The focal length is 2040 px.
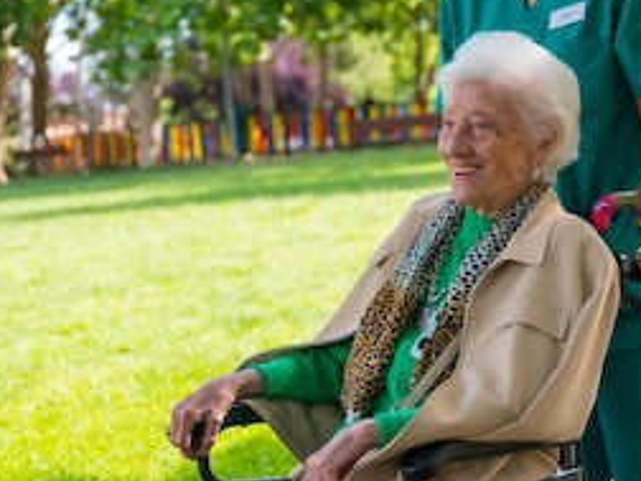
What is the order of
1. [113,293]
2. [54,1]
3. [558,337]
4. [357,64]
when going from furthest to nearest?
[357,64], [54,1], [113,293], [558,337]

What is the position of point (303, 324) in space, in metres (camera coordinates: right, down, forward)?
(-0.09, 0.44, 10.79)

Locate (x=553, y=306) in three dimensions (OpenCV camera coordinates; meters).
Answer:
(0.39, 0.11, 3.42)

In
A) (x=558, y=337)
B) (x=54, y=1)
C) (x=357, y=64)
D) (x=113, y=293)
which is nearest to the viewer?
(x=558, y=337)

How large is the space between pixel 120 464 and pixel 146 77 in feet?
98.9

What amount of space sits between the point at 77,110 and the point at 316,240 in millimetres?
44781

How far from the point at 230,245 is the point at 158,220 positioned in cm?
398

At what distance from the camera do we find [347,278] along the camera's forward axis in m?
12.6

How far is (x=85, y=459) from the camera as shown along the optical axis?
7.48 meters

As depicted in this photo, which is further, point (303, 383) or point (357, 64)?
point (357, 64)

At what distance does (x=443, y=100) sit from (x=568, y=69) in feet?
0.76

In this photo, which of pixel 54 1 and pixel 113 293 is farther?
pixel 54 1

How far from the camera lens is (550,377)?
11.0 feet

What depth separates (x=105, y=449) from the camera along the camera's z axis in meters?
7.65

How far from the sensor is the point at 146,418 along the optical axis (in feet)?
27.1

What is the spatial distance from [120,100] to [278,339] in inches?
1684

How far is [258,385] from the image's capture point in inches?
148

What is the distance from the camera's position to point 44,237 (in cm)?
1840

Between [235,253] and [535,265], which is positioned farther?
[235,253]

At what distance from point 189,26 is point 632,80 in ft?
98.8

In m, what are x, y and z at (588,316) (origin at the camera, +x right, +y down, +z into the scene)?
(0.45, 0.13, 3.41)

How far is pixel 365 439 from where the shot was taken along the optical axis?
3.35 metres

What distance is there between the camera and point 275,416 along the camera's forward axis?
3.78 metres
